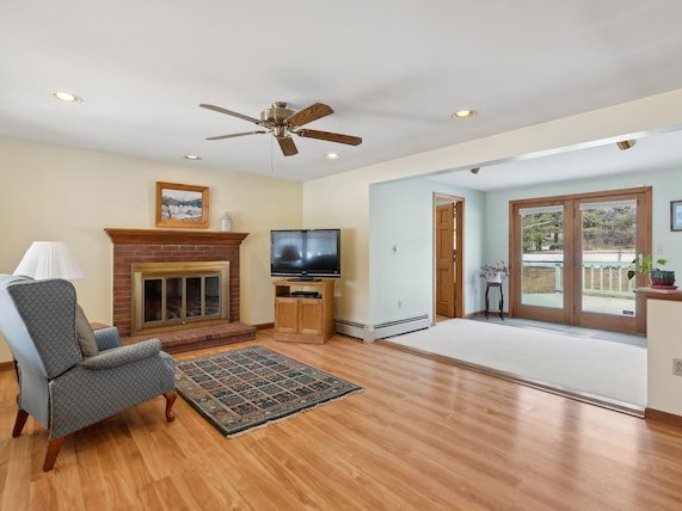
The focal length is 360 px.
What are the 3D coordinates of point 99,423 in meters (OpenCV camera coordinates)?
(-1.75, 1.22, 2.56)

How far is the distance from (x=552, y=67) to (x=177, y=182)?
419 centimetres

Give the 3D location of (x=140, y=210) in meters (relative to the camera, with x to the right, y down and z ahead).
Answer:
(-2.48, -0.55, 4.37)

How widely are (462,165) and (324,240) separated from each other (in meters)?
2.02

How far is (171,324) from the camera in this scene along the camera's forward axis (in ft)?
15.0

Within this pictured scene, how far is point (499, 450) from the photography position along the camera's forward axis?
2220 millimetres

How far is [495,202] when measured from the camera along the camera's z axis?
6.93 metres

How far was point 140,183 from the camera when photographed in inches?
171

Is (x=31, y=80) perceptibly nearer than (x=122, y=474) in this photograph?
No

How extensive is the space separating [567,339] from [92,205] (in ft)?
20.6

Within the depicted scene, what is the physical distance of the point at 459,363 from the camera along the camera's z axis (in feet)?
12.8

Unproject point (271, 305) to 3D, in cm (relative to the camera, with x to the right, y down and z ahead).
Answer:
(-108, 77, 554)

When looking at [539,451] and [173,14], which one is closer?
[173,14]

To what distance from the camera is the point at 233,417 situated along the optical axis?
2.59m

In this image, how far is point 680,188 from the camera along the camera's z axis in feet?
16.4

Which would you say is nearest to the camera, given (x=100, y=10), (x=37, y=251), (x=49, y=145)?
(x=100, y=10)

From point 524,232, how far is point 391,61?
5.46 meters

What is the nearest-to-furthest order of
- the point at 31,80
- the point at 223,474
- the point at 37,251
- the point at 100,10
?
the point at 100,10
the point at 223,474
the point at 31,80
the point at 37,251

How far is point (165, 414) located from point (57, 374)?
891 millimetres

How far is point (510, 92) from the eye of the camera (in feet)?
8.38

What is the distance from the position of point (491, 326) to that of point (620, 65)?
4365mm

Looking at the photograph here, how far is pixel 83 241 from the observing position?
3.99 metres

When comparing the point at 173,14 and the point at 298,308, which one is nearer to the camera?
the point at 173,14
